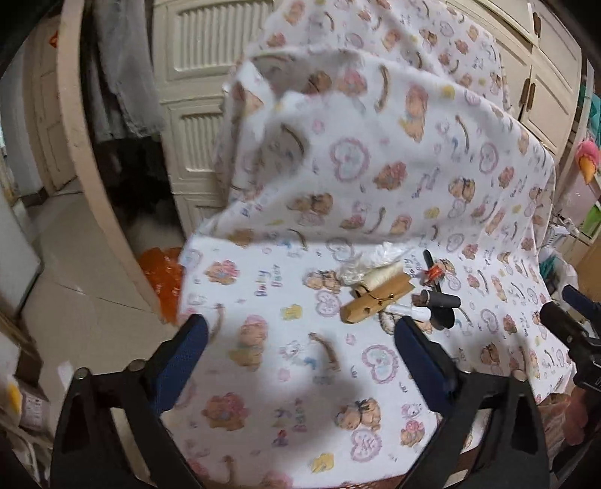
The spot at [246, 90] and the spot at [342, 411] differ in depth, and the closer of them is the spot at [342, 411].
Of the two, the spot at [160, 303] and the spot at [264, 211], the farther is the spot at [160, 303].
The spot at [434, 295] and the spot at [453, 346] sit about 2.3 inches from each other.
The distance from the camera to the spot at [376, 424] is 5.2 inches.
